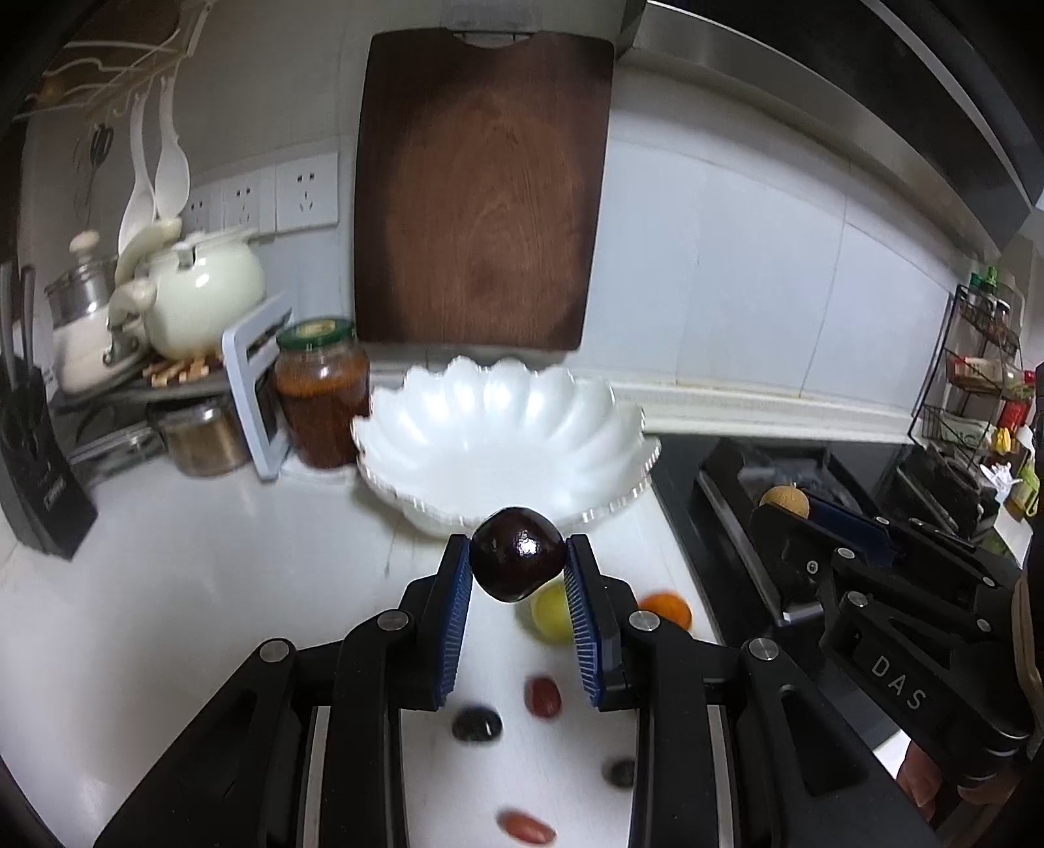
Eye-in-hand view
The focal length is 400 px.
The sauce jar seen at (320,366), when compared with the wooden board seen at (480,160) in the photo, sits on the left.
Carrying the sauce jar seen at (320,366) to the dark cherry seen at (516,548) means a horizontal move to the right in the frame.
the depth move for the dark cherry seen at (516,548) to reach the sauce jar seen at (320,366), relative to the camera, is farther
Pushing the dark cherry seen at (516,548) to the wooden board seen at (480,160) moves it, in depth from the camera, farther
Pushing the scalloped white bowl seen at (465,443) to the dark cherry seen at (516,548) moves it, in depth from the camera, closer
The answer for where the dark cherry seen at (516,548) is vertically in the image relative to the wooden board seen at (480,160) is down.
